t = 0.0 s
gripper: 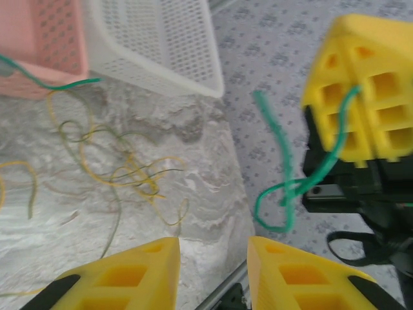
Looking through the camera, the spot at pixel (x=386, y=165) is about 11.6 cm away.
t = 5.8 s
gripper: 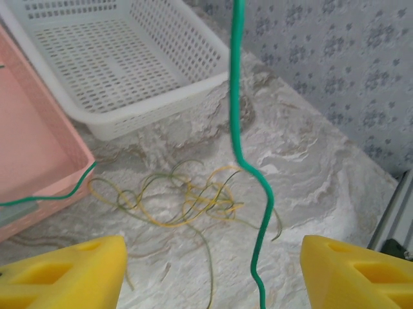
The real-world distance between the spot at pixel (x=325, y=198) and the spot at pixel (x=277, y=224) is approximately 11.5 cm.
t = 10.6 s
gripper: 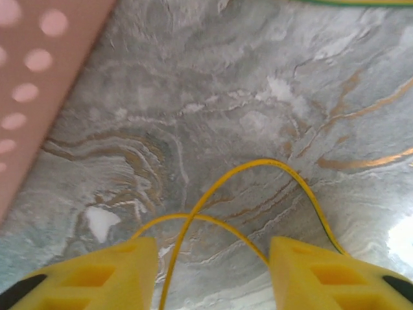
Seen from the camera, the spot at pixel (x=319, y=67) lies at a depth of 7.7 cm.
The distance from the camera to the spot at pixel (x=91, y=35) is 9.9 cm.
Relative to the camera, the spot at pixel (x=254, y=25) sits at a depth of 8.1 cm.
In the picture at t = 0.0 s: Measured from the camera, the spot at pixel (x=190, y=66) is 48.7 cm away.
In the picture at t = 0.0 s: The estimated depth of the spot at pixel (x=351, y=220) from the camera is 61.3 cm.
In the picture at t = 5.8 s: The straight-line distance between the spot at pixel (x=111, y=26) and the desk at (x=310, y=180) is 48.9 cm.
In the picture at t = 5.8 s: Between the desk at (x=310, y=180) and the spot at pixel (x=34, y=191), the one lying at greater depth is the desk at (x=310, y=180).
